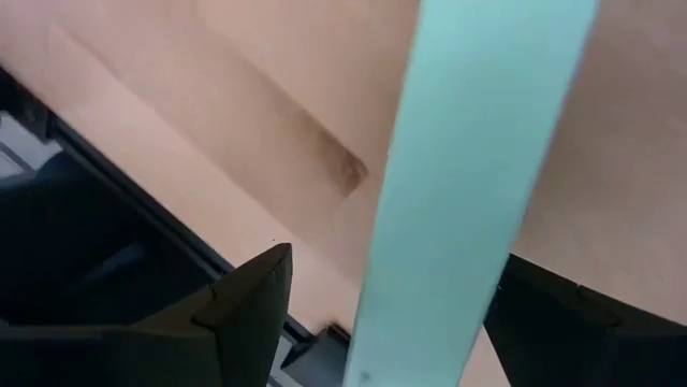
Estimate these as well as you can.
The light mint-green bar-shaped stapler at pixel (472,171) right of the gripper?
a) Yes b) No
a
